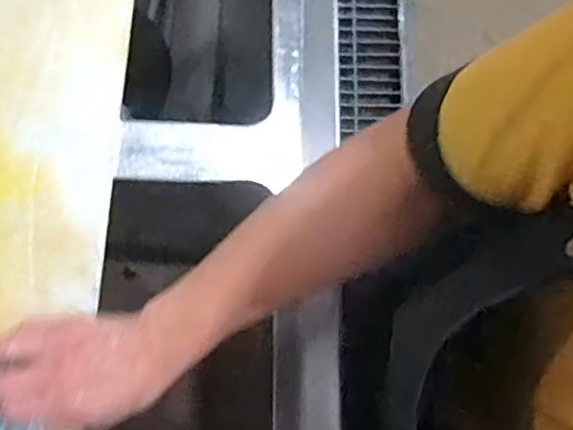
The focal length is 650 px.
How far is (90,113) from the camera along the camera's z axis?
525mm

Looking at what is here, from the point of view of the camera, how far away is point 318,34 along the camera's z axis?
1.927 feet

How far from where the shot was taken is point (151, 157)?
0.54 m

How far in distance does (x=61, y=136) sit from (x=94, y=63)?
2.82 inches

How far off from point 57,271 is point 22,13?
0.746 ft

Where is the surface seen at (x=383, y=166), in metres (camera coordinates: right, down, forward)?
(0.050, -0.028, 0.391)

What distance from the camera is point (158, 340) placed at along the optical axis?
0.43 meters

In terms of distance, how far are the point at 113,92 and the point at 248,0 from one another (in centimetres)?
62.7

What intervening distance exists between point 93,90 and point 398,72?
1.01 m

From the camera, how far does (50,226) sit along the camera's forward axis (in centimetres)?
48.7

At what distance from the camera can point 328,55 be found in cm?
59.0

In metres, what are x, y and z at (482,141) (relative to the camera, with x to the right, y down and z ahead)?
(0.084, -0.034, 0.325)

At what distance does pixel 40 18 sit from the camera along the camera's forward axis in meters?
0.52

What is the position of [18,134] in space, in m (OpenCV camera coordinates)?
(-0.223, -0.067, 0.502)

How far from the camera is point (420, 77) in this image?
57.01 inches

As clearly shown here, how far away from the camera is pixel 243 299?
0.43m

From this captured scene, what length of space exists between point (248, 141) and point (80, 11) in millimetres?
183
